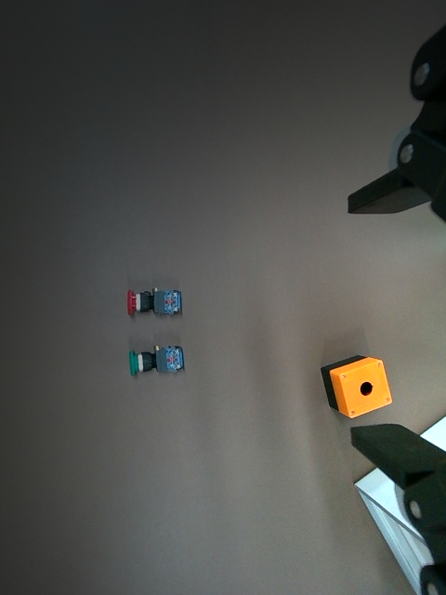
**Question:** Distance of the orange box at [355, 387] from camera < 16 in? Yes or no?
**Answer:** no

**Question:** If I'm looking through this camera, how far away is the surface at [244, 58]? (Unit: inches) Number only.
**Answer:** 23.5

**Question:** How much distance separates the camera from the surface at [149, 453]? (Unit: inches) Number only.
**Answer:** 21.5

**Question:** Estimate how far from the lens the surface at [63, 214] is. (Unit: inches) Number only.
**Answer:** 20.8

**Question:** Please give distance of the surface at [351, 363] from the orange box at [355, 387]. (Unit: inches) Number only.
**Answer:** 1.9

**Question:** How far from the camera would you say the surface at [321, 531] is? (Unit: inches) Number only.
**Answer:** 23.8

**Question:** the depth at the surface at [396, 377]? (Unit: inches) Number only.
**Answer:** 25.4

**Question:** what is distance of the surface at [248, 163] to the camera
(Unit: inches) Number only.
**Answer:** 23.4

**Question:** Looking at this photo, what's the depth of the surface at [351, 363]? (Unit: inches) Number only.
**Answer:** 23.3

